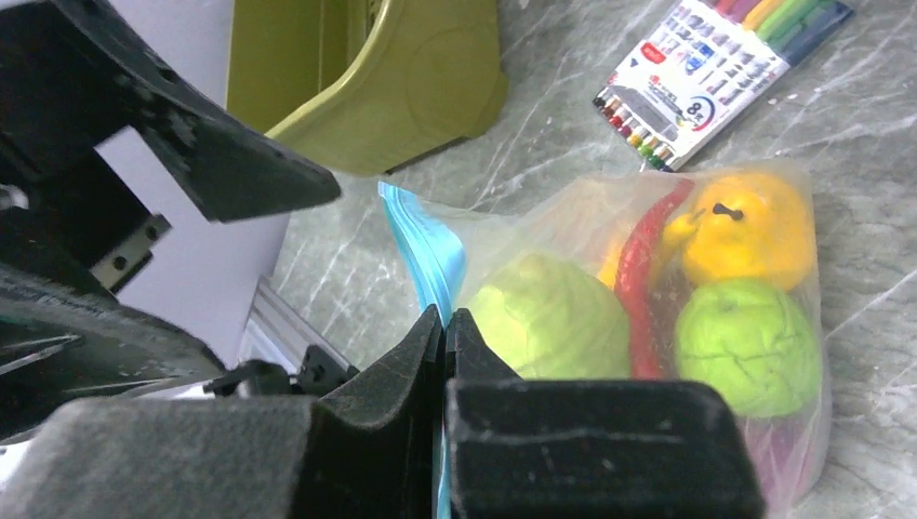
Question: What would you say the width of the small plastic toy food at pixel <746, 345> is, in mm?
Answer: My estimate is 68 mm.

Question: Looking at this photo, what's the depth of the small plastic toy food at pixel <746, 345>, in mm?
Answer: Somewhere near 223 mm.

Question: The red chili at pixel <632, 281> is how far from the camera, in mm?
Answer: About 272 mm.

